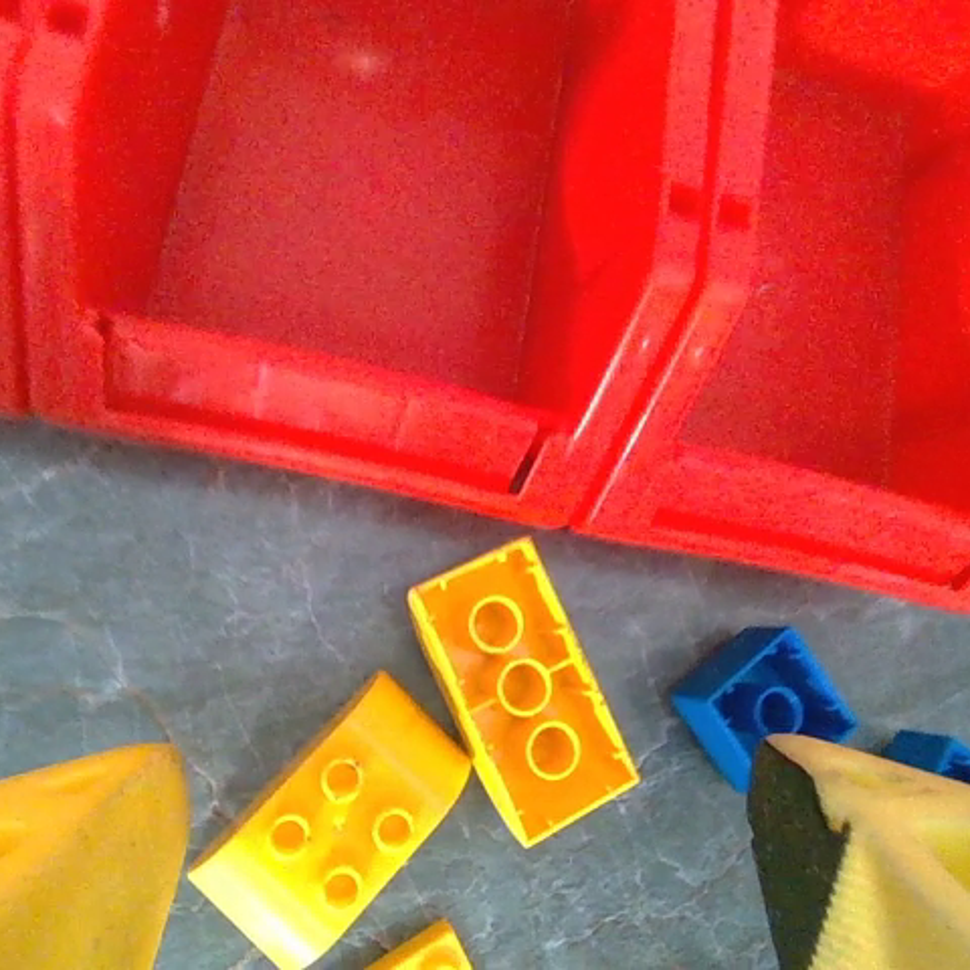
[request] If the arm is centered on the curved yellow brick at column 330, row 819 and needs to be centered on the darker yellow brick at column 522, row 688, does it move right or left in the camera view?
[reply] Right
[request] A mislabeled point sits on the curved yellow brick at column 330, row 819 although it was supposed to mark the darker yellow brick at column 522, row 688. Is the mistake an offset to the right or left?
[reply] Left
